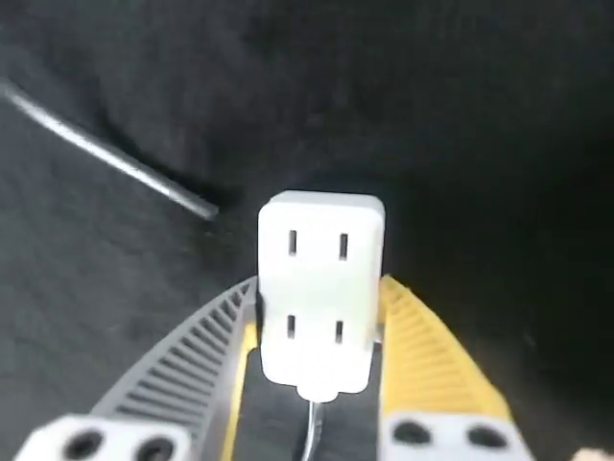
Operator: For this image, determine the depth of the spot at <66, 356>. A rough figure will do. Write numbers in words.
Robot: Seventeen centimetres
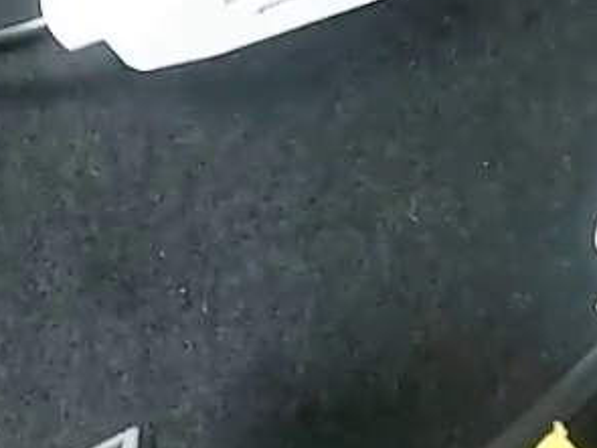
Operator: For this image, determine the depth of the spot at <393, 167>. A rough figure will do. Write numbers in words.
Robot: Fifteen centimetres
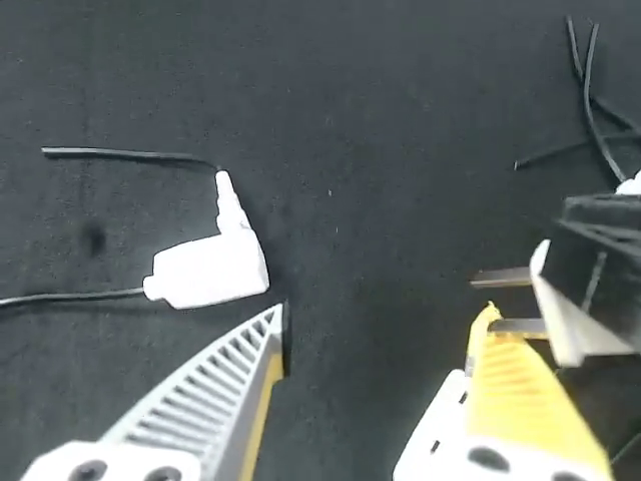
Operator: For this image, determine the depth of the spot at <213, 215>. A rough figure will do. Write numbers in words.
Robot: Twenty-five centimetres
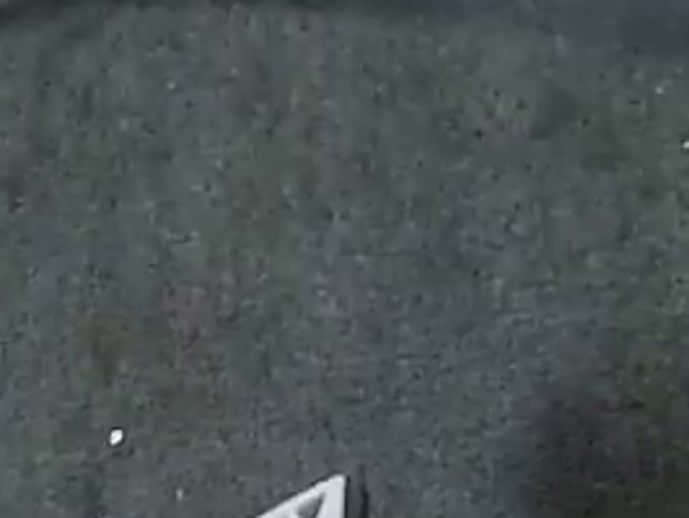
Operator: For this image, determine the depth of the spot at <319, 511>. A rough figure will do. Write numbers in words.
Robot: Twelve centimetres
